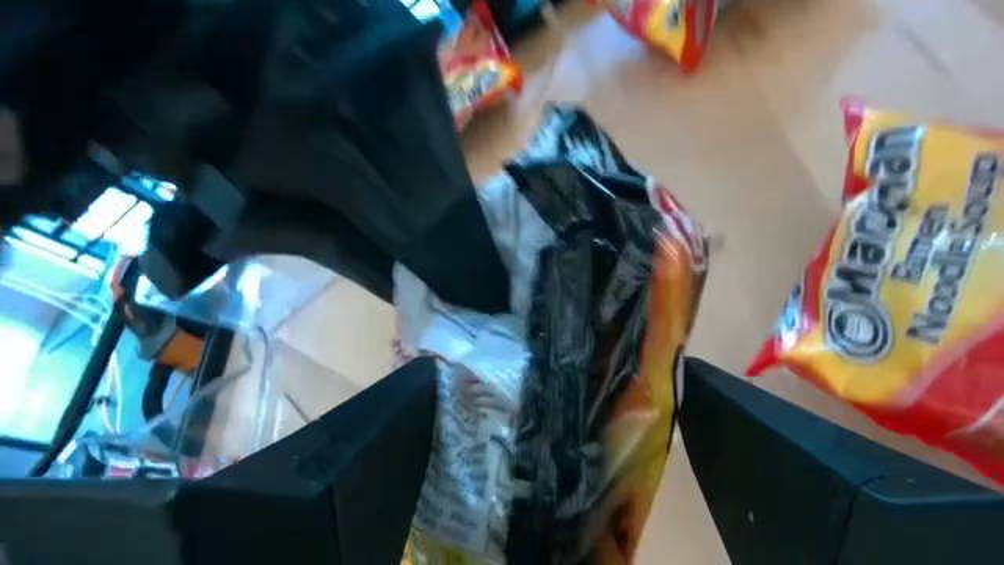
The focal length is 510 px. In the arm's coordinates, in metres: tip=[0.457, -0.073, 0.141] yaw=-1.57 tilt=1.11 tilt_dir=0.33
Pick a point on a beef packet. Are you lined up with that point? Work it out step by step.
Beef packet: pixel (559, 386)
Spot straight below the gripper: (726, 516)
Offset right in the picture: about 0.009 m (as if seen from straight overhead; perspective puts the point's pixel left of the landing spot)
Offset up in the picture: about -0.012 m (as if seen from straight overhead; perspective puts the point's pixel above the landing spot)
Picture right, in the arm's axes = (cos(yaw), sin(yaw)) = (cos(-1.57), sin(-1.57)) = (0.001, -1.000)
Picture up, in the arm's axes = (-sin(yaw), cos(yaw)) = (1.000, 0.001)
Move = offset right * picture right + offset up * picture up = 0.009 * (0.001, -1.000) + (-0.012) * (1.000, 0.001) = (-0.012, -0.009) m
Target = tip + move = (0.457, -0.073) + (-0.012, -0.009) = (0.445, -0.082) m
Distance to move = sqrt((-0.012)^2 + (-0.009)^2) = 0.015 m
Lined up (within 0.02 m)? 0.015 < 0.02, so yes
